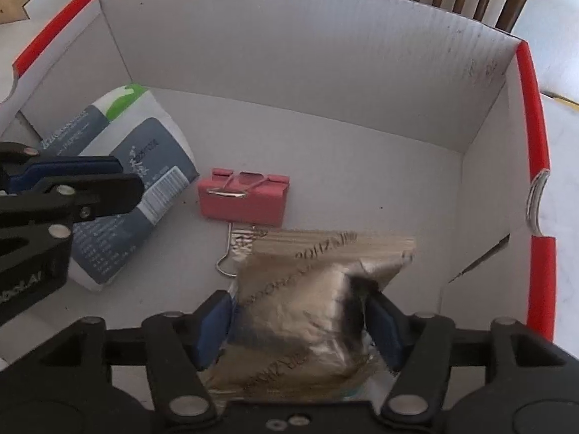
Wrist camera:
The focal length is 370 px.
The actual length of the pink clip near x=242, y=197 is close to 52 mm.
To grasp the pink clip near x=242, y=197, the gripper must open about 31 mm.
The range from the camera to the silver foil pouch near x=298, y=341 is 119 mm.
